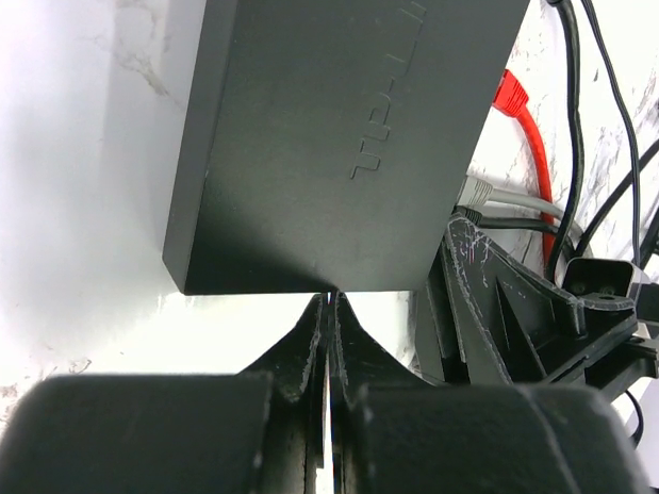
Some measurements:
The estimated depth of the point at (397, 75) from the camera is 12.5 centimeters.
From the lens, the point at (232, 200) is about 11.2 centimeters away.
The scene depth at the point at (206, 302) is 14.9 centimeters.
The point at (397, 75) and the point at (116, 183) sit about 8.8 centimeters from each other.
Between the point at (493, 161) and the point at (131, 39), the more distant from the lens is the point at (493, 161).
The point at (116, 183) sits 11.8 centimeters from the camera.
Straight-line distance, the point at (131, 39) to the point at (217, 283): 6.8 centimeters.
